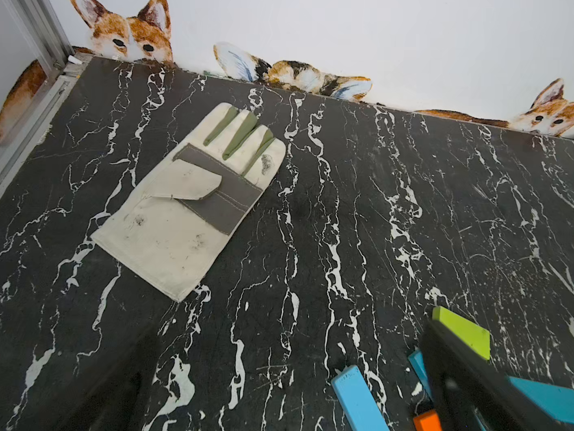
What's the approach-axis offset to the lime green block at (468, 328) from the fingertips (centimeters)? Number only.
14.3

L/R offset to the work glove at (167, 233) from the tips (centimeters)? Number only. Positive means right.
-14.1

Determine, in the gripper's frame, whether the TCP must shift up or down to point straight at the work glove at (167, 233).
down

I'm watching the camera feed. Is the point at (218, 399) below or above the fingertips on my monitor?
below

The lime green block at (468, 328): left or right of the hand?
right

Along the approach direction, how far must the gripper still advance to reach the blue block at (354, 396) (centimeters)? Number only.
8.2

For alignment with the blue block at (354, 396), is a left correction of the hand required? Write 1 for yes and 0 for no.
0

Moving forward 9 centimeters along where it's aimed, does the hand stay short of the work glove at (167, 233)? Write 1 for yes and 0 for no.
1

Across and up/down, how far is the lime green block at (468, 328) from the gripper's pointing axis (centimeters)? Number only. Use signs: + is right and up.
(20.2, -19.2)

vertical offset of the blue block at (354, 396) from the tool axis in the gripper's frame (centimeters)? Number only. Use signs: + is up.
-19.8

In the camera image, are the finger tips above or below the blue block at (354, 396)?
above

